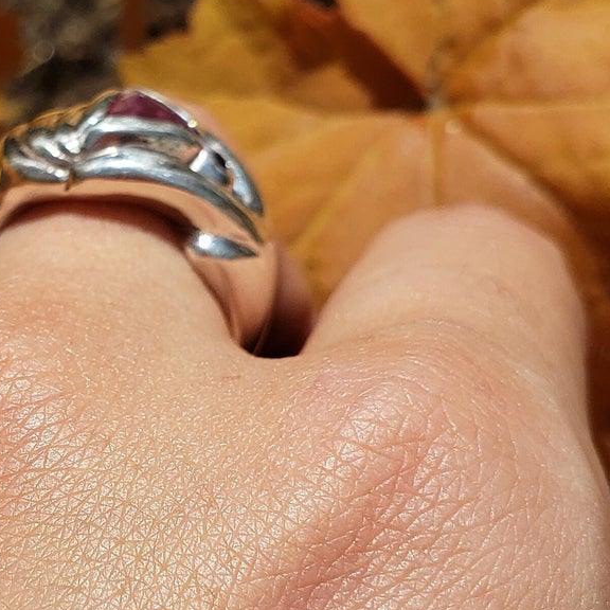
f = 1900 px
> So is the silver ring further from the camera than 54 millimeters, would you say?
yep
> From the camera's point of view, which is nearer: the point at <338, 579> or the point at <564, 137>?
point at <338, 579>
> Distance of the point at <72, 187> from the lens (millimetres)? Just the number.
136
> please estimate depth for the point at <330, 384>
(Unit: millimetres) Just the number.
121
